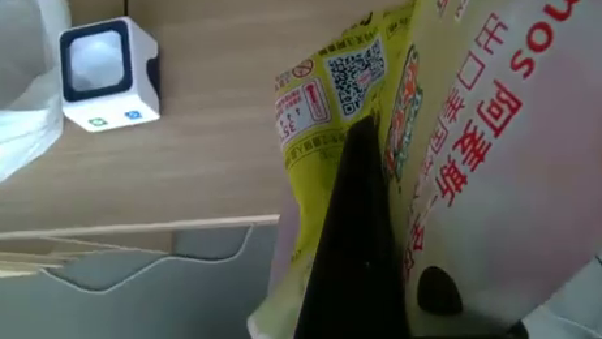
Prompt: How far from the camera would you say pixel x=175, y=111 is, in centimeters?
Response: 53.9 cm

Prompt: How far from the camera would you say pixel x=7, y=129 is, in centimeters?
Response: 50.4 cm

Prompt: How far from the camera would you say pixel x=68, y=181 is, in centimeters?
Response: 53.7 cm

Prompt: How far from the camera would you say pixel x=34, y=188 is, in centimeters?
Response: 54.2 cm

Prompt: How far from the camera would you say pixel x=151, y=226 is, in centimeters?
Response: 50.8 cm

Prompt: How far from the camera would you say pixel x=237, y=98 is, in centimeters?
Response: 53.1 cm

